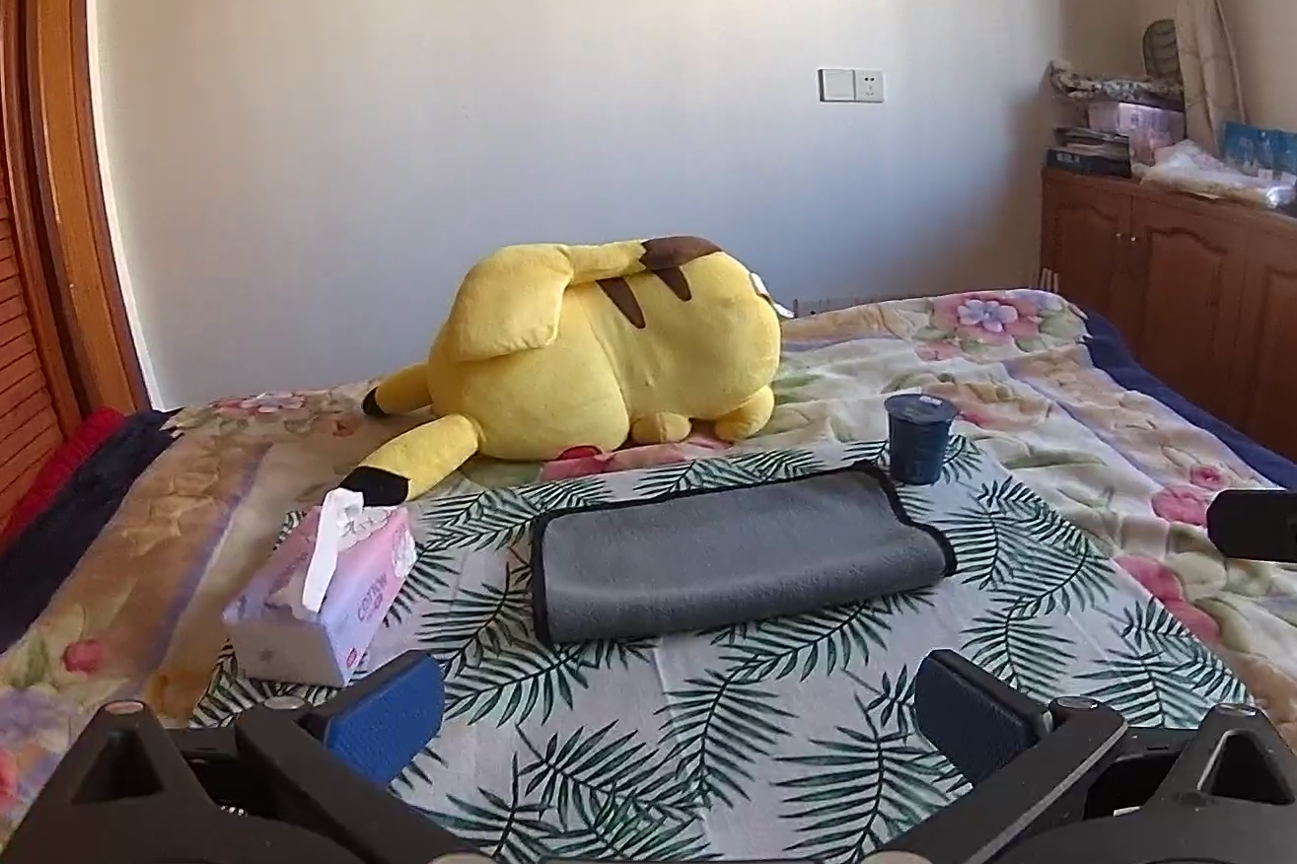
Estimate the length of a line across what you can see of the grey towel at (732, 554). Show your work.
Real span ≈ 28.4 cm
Endpoints: (532, 585), (921, 525)
Span in pixels = √((921 − 532)² + (585 − 525)²) = 394 px
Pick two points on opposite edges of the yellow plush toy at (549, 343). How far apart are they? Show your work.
Real span ≈ 21.7 cm
Endpoints: (531, 245), (569, 448)
Span in pixels = √((569 − 531)² + (448 − 245)²) = 207 px
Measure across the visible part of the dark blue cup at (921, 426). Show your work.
Real span ≈ 8.1 cm
Endpoints: (921, 394), (921, 484)
Span in pixels = 484 − 394 = 90 px
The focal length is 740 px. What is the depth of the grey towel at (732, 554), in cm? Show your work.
Depth = focal length × real span / span in pixels = 740 × 28.4 / 394 = 53.3 cm
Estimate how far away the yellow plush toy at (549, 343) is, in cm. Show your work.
Depth = focal length × real span / span in pixels = 740 × 21.7 / 207 = 77.6 cm
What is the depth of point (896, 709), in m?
0.395
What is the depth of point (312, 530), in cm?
48.2
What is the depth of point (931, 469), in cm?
62.8
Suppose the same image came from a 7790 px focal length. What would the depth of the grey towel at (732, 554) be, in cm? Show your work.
Depth = focal length × real span / span in pixels = 7790 × 28.4 / 394 = 561.5 cm
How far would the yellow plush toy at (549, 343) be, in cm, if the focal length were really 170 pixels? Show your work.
Depth = focal length × real span / span in pixels = 170 × 21.7 / 207 = 17.8 cm
